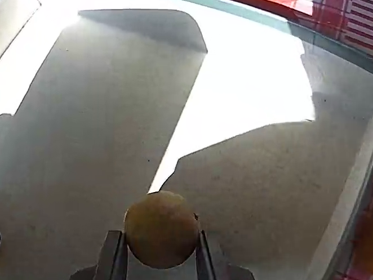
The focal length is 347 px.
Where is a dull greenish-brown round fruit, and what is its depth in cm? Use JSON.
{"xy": [163, 228], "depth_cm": 11.3}
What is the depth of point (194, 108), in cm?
14.9
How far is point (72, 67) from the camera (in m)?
0.176
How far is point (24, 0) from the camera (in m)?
0.190
